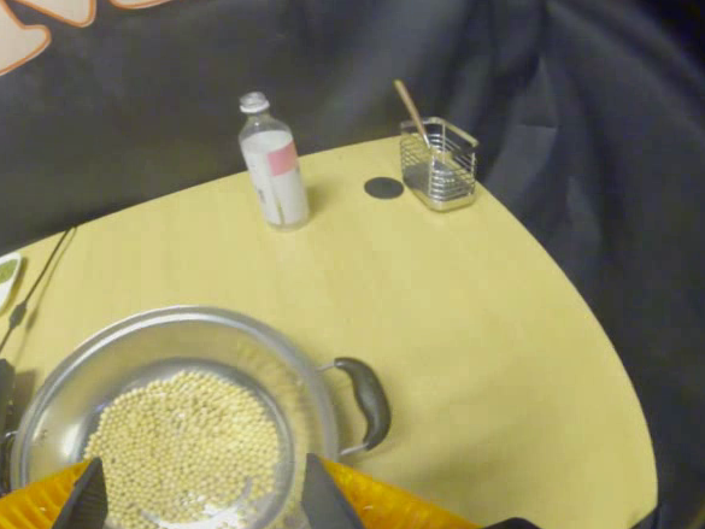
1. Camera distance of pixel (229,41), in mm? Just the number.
432
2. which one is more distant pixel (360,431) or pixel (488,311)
pixel (488,311)
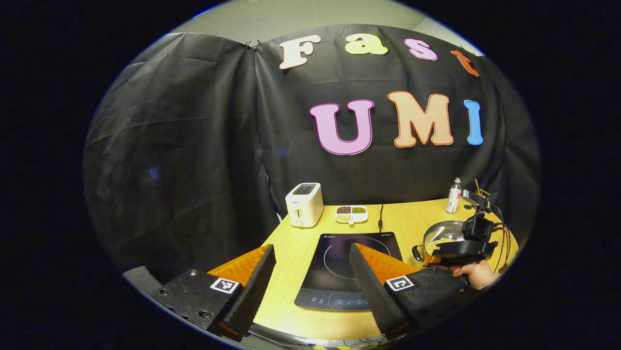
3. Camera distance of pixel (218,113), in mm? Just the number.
554
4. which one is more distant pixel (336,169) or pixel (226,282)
pixel (336,169)
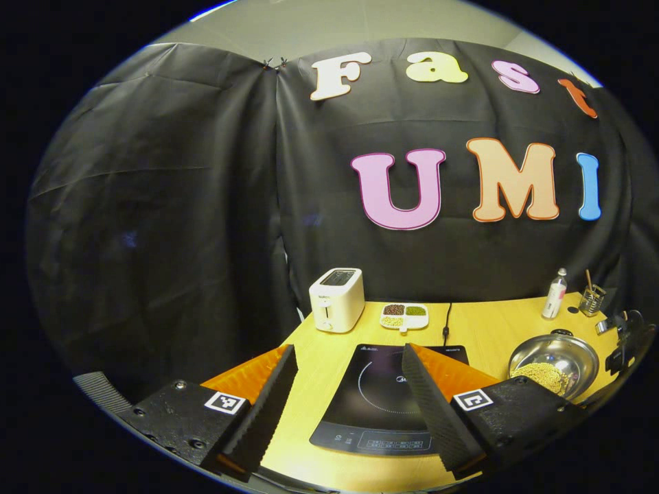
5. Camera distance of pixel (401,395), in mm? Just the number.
304
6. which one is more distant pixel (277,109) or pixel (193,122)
pixel (277,109)
